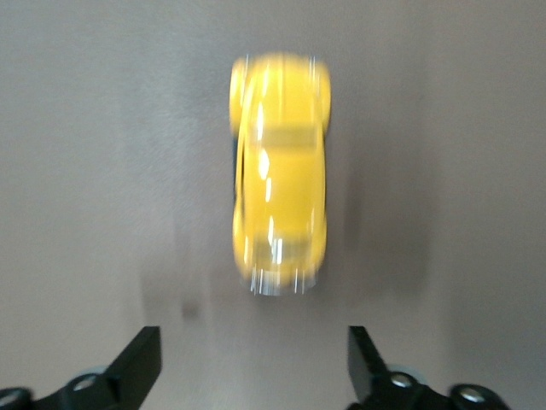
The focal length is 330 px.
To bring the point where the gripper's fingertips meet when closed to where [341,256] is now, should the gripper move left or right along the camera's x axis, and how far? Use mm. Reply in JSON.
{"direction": "right", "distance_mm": 46}

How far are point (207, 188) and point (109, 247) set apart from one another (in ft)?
0.20

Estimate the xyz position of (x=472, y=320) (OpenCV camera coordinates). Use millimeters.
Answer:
(115, 65, 191)

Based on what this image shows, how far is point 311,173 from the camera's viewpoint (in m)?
0.13

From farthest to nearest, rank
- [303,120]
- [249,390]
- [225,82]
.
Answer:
[249,390] → [225,82] → [303,120]

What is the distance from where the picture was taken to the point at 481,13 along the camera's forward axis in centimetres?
16.9

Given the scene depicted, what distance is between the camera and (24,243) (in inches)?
6.65

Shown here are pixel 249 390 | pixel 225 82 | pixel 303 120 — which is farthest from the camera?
pixel 249 390

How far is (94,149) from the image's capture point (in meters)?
0.17

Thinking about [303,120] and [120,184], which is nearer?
[303,120]

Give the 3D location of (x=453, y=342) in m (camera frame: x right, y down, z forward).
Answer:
(0.104, 0.078, 0.192)

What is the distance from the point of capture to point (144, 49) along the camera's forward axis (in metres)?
0.16

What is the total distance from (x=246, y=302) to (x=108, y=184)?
0.311 ft

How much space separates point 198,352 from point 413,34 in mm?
204

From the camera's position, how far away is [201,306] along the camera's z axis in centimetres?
17.9

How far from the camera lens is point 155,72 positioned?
0.16 m

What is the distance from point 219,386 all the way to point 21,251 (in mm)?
128

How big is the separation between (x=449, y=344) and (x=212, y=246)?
14.9 cm

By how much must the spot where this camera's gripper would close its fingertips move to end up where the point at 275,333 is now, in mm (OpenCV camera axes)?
(10, 7, 20)

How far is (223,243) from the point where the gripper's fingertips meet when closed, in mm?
48

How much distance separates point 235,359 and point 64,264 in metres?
0.10

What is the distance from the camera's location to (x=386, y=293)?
0.18 m

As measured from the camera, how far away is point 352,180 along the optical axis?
0.18 metres

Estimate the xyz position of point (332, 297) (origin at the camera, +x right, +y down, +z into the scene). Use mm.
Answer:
(31, 49, 184)

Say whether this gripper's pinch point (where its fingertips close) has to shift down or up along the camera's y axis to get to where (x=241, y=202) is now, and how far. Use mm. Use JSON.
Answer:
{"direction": "up", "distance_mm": 65}

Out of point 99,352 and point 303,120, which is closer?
point 303,120

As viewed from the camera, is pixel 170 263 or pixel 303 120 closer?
pixel 303 120
